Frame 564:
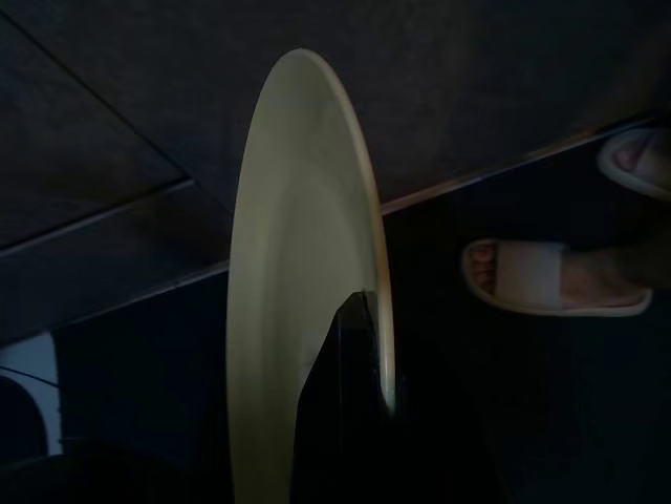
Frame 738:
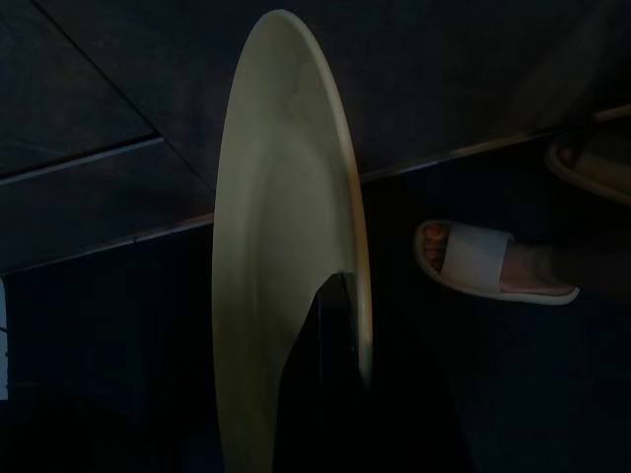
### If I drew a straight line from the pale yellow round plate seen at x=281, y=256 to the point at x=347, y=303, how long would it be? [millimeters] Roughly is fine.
93mm

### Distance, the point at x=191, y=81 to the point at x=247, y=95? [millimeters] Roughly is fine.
182mm

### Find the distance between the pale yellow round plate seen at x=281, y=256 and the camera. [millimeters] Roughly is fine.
176mm

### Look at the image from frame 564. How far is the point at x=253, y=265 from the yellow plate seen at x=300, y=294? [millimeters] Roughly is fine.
49mm

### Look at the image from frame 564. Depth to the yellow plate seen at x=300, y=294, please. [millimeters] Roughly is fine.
185mm

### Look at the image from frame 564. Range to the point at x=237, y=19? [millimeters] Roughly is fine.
269mm

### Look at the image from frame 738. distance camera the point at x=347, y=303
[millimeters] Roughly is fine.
85mm

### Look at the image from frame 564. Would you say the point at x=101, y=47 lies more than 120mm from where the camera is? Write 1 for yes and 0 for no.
1

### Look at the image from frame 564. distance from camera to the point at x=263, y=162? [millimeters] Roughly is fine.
190mm

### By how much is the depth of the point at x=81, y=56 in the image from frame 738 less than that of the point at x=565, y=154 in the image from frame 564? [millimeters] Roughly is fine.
393mm

